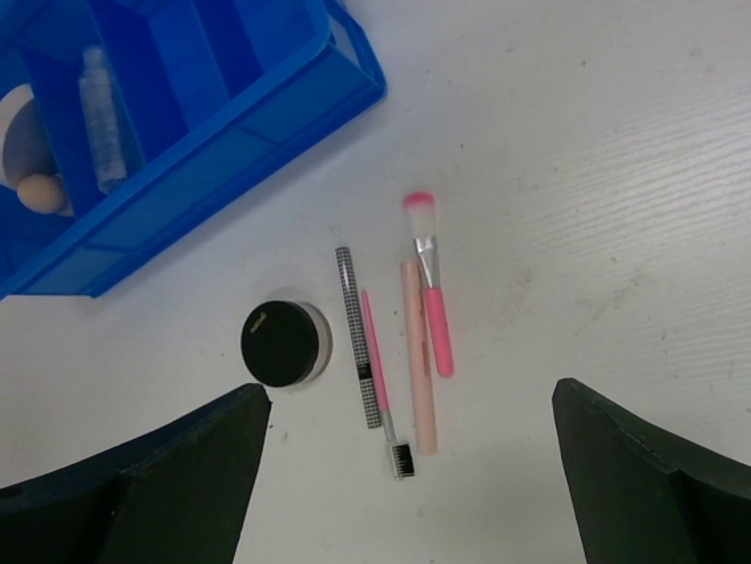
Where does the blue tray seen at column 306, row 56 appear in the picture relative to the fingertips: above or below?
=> above
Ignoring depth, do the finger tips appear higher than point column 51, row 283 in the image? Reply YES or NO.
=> NO
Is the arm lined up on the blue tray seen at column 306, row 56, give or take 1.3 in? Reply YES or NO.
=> NO
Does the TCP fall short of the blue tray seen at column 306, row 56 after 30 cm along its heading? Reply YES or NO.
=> NO
